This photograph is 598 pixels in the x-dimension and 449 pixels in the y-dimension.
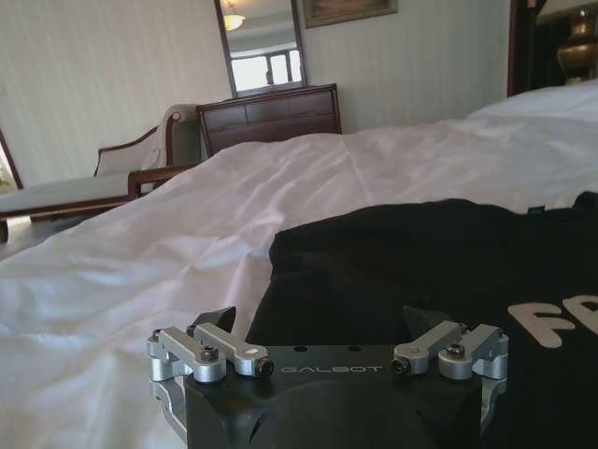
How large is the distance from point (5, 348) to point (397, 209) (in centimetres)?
37.2

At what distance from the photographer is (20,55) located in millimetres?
3287

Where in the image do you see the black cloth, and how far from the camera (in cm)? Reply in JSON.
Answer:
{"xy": [420, 262], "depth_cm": 33.7}

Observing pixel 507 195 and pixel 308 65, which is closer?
pixel 507 195

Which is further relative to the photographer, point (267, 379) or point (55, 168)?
point (55, 168)

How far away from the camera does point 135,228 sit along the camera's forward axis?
1.712 ft

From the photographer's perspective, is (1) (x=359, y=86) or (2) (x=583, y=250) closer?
(2) (x=583, y=250)

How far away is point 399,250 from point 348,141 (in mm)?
879

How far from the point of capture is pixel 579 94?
3.424 feet

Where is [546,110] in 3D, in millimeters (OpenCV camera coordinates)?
(765, -371, 1142)

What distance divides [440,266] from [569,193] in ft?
0.863

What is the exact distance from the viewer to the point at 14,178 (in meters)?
3.658

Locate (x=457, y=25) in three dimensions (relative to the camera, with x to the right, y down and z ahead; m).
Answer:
(1.343, -1.751, 3.142)

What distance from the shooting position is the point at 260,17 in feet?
10.319

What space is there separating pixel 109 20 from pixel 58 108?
0.955 m

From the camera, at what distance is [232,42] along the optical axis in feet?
10.535

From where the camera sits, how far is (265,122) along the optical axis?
299.9 cm

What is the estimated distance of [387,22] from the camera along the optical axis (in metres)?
3.152
